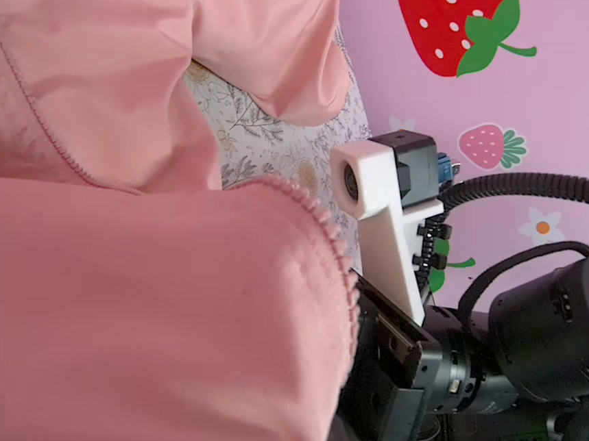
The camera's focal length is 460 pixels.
> distance from camera to pixel 415,387?
7.7in
> Next, the distance between pixel 402,6 and pixel 387,46.
2.4in
> If you measured straight from pixel 441,408 to pixel 42,126 with a ruler, what would you get?
8.6in
> Estimate the camera's range to pixel 42,126.
8.4in
> How far away from the viewer does pixel 402,6 sit?
27.1in
> closer one? pixel 387,46 / pixel 213,80
pixel 213,80
> Using depth, how far is pixel 223,52 from pixel 415,387?
9.5in
